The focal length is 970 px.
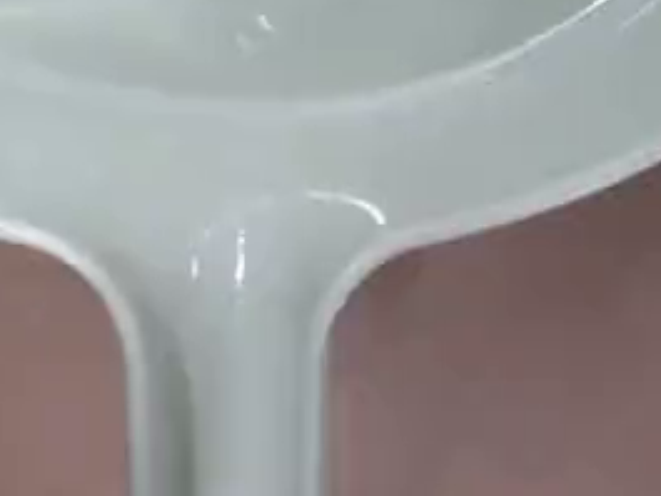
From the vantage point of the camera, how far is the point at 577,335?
30.3 centimetres

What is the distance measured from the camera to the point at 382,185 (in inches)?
6.08

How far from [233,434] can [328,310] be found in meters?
0.023

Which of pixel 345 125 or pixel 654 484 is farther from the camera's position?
pixel 654 484

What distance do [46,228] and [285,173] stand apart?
1.55 inches

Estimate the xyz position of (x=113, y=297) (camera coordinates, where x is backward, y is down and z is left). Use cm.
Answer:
(-13.6, 0.7, 3.1)

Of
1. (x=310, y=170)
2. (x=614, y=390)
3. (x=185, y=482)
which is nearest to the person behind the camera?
(x=185, y=482)

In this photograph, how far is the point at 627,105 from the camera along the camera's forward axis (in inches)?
5.95

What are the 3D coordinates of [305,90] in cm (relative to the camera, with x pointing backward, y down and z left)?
(-17.4, -2.7, 0.5)

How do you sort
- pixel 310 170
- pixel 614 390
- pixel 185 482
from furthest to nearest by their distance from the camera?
pixel 614 390, pixel 310 170, pixel 185 482

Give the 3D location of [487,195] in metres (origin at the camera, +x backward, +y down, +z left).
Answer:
(-0.146, -0.007, -0.023)

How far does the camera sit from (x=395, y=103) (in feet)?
0.564

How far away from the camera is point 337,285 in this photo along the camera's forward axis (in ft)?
0.467

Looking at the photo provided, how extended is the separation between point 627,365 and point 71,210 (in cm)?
20.9

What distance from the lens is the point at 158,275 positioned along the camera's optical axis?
0.143 meters

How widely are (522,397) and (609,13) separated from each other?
0.537 ft

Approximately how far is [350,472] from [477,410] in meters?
0.046

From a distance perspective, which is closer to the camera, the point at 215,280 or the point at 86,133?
the point at 215,280

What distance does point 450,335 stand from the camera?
30.5 cm

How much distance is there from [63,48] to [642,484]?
23.5 centimetres

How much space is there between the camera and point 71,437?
12.40 inches

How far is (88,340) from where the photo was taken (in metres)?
0.305

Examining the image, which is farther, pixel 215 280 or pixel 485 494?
pixel 485 494
